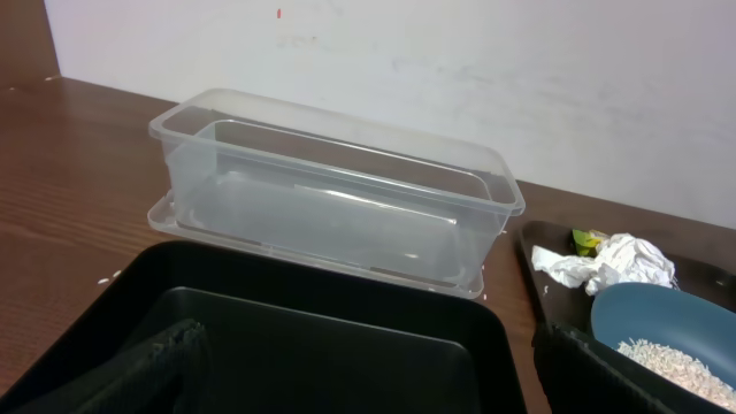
forward distance from fingertips along the gripper's axis to the black tray at x=334, y=343: 0.136 meters
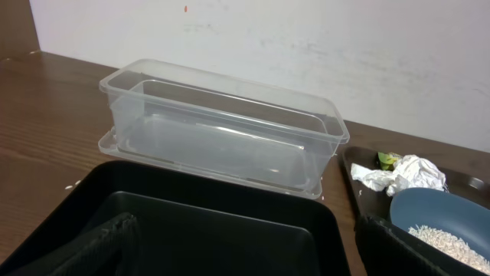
forward distance from fingertips along the gripper's axis to the black tray at x=222, y=228: 0.136 meters
